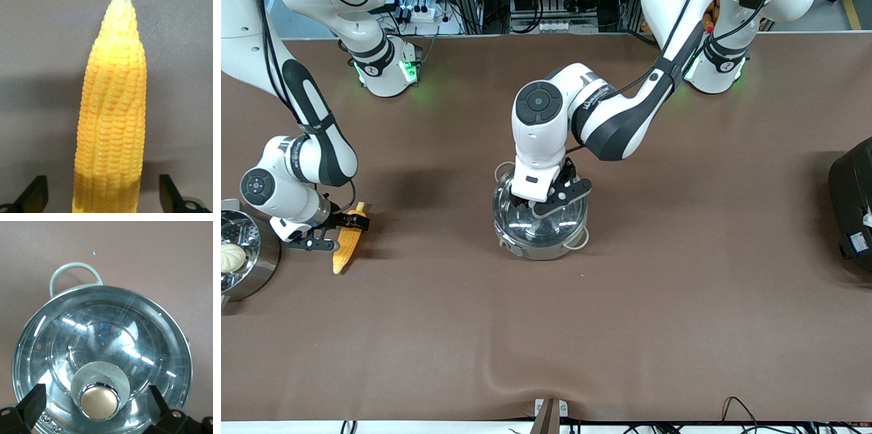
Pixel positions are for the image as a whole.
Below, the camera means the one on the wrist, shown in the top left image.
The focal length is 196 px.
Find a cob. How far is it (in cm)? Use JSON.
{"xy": [111, 112], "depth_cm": 12.4}
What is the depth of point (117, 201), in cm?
13.3
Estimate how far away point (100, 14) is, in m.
0.143
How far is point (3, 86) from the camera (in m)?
0.155
